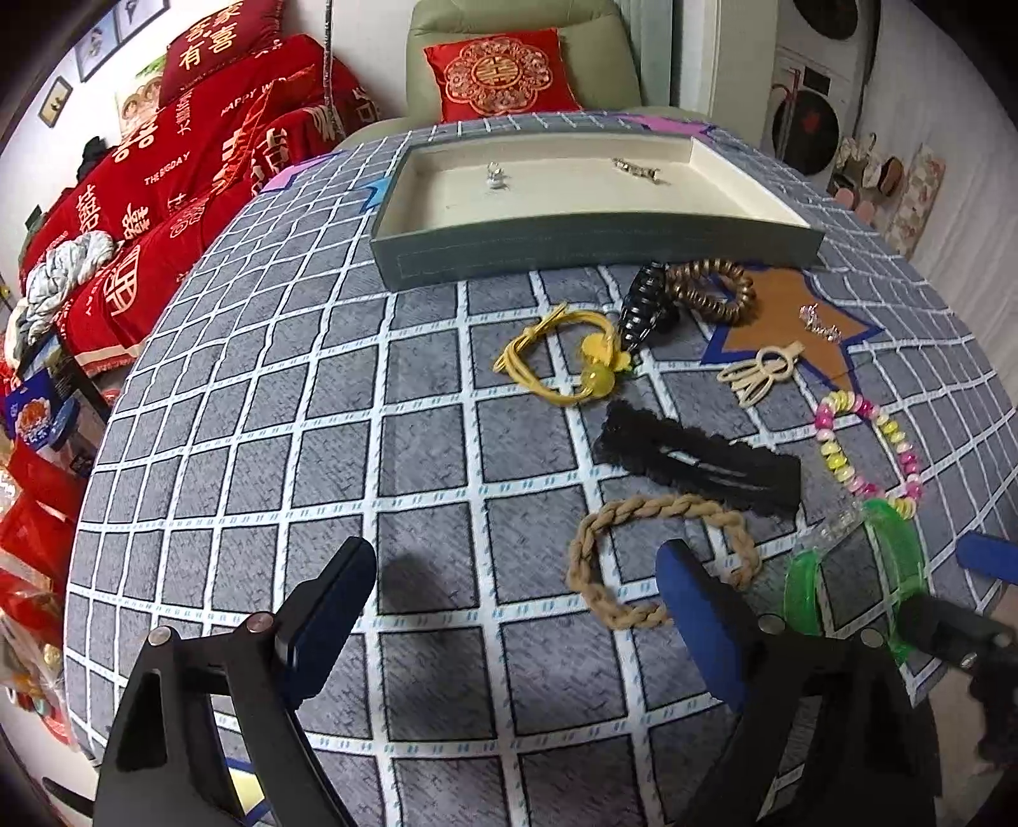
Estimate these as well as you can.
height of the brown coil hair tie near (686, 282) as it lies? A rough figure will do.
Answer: 0.02 m.
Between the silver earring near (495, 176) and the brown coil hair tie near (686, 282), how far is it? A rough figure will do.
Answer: 0.19 m.
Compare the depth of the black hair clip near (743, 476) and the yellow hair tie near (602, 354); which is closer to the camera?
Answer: The black hair clip.
